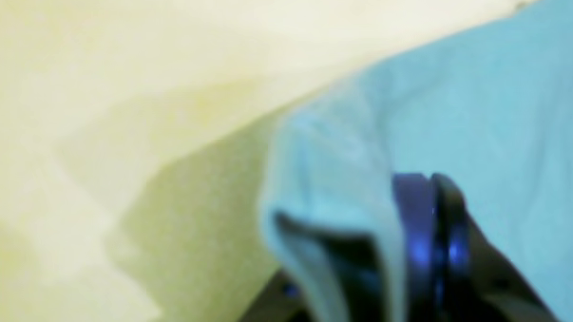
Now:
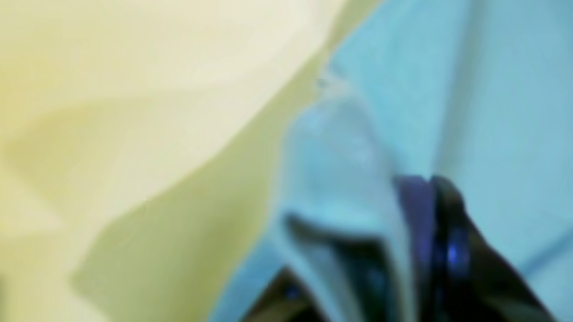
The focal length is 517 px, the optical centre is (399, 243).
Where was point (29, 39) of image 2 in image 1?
out of view
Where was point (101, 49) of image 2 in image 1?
out of view
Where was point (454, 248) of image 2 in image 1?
on the gripper
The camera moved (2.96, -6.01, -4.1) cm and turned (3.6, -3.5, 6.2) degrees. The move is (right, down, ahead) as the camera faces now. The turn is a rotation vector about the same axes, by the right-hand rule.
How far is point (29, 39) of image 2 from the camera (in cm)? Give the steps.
Same point in image 1: out of view, so can't triangulate
Estimated depth ≈ 12.7 cm
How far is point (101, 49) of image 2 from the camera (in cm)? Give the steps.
Same point in image 1: out of view, so can't triangulate
Estimated depth ≈ 13.6 cm
